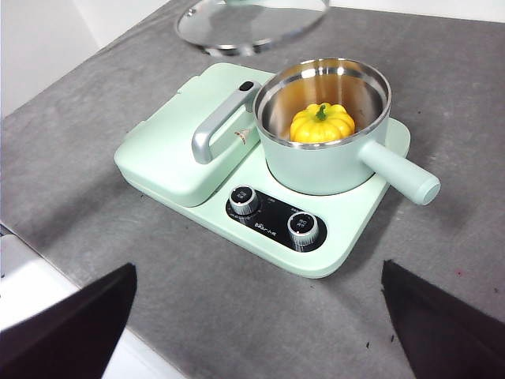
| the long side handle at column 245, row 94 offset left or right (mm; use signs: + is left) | 18 |
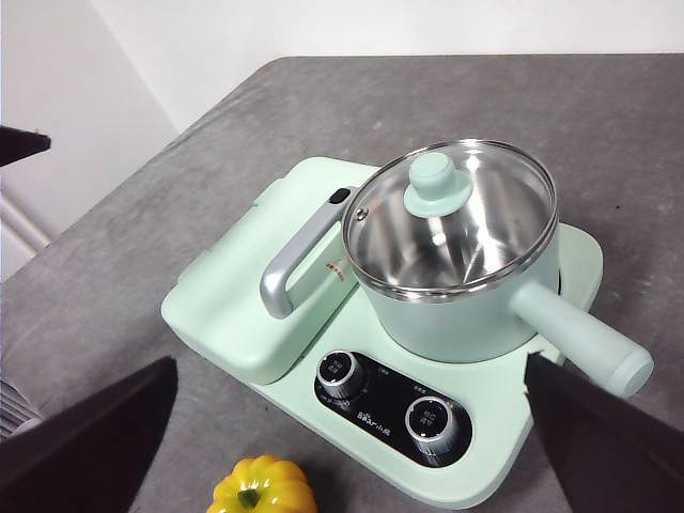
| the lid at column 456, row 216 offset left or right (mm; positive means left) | -72 |
